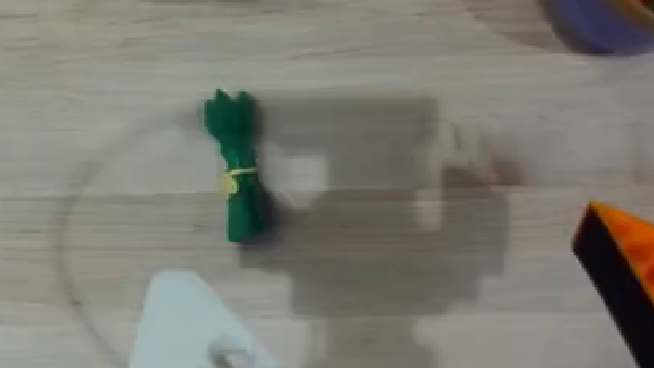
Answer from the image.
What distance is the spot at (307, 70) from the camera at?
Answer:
43.1 cm
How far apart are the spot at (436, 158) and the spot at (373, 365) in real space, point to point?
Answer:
15.7 cm
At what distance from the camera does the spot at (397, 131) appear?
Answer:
42.9 cm
